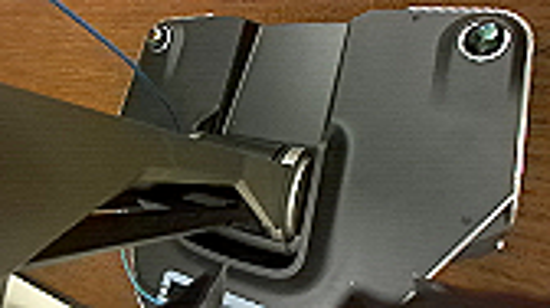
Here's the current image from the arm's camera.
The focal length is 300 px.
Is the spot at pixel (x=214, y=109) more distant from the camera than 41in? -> No.
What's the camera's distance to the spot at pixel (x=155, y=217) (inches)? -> Roughly 8.3in.
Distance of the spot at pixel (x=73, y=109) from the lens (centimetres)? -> Roughly 13.4cm.
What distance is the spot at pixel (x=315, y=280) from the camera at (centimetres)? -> Roughly 38.5cm.
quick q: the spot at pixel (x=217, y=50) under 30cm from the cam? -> No.
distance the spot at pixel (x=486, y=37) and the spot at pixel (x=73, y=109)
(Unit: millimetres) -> Roughly 448mm.
